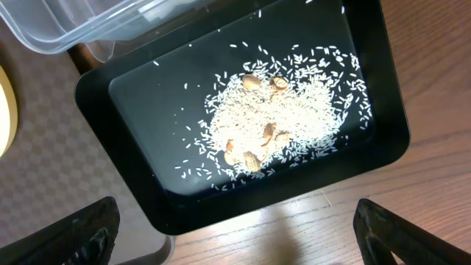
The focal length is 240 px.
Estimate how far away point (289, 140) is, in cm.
25.9
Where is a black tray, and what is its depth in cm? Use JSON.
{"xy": [129, 105], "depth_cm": 25.5}
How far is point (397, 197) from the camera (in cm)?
28.1
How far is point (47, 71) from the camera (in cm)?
24.7
